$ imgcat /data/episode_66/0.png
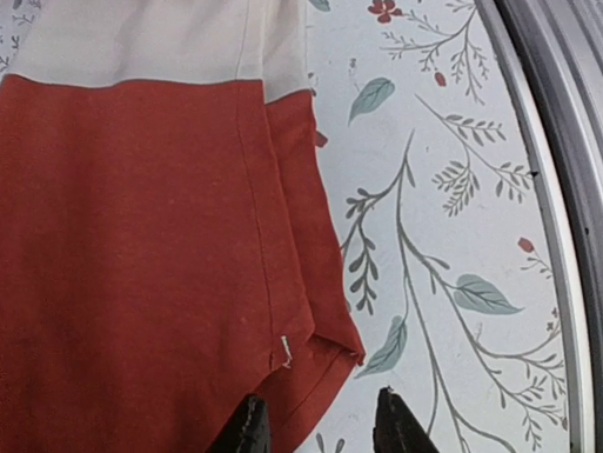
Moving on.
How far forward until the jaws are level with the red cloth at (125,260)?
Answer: Roughly 5.6 centimeters
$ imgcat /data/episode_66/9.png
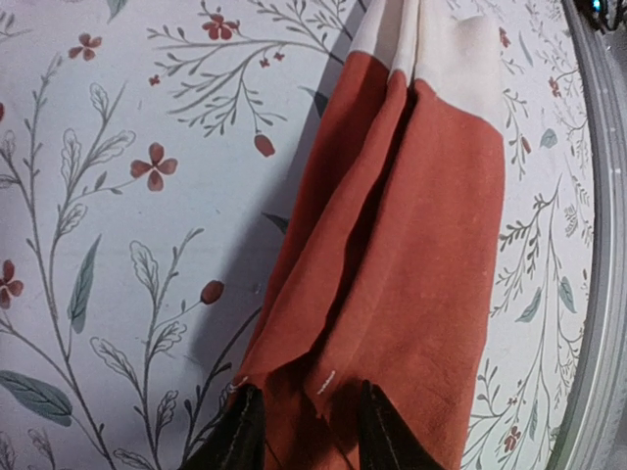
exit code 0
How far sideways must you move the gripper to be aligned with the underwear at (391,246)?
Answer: Right by 2.3 centimeters
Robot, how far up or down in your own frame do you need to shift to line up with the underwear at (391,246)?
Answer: Up by 4.3 centimeters
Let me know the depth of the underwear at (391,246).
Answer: Roughly 9.3 centimeters
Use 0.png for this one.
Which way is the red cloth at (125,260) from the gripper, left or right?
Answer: Left
